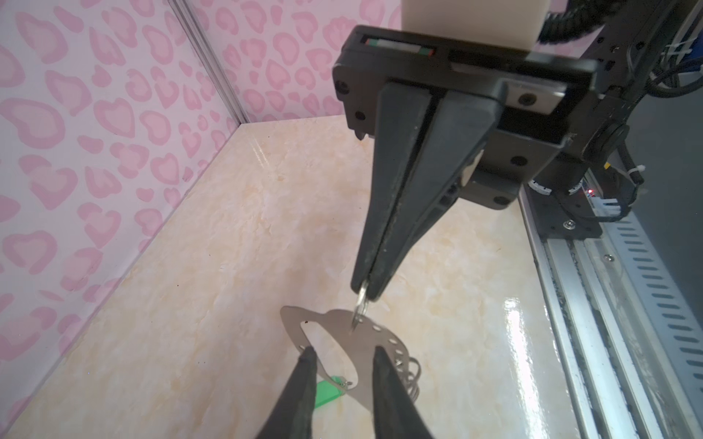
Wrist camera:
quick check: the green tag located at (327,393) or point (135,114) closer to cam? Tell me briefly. The green tag located at (327,393), it seems.
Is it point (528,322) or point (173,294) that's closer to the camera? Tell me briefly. Closer: point (528,322)
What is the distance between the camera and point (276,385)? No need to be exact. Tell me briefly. 31 cm, roughly.
